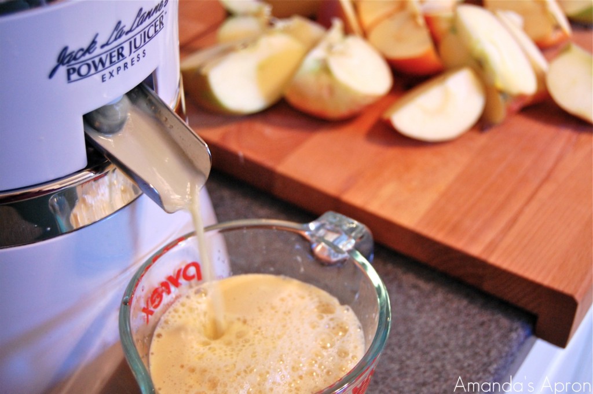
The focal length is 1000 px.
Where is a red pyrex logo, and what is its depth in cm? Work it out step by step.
Pixel: (167, 287)
Opposite edges: (142, 311), (198, 263)
Size in pixels = sqrt((198 - 142)^2 + (311 - 263)^2) = 74 px
Physical size: about 3.2 cm
Distance = focal length * physical size / size in pixels = 1000 * 3.2 / 74 = 43.2 cm
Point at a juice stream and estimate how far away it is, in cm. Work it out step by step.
Pixel: (207, 273)
Opposite edges: (192, 185), (218, 337)
Size in pixels = sqrt((218 - 192)^2 + (337 - 185)^2) = 154 px
Physical size: about 6.4 cm
Distance = focal length * physical size / size in pixels = 1000 * 6.4 / 154 = 41.6 cm
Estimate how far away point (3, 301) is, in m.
0.37
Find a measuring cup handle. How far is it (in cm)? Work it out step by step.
Pixel: (339, 238)
Opposite edges: (305, 231), (373, 244)
Size in pixels = sqrt((373 - 305)^2 + (244 - 231)^2) = 69 px
Physical size: about 3.0 cm
Distance = focal length * physical size / size in pixels = 1000 * 3.0 / 69 = 43.5 cm
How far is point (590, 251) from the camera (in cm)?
49.0
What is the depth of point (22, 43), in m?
0.32
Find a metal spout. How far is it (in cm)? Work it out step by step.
Pixel: (151, 146)
Opposite edges: (106, 105), (201, 187)
Size in pixels = sqrt((201 - 106)^2 + (187 - 105)^2) = 125 px
Physical size: about 4.7 cm
Distance = focal length * physical size / size in pixels = 1000 * 4.7 / 125 = 37.6 cm
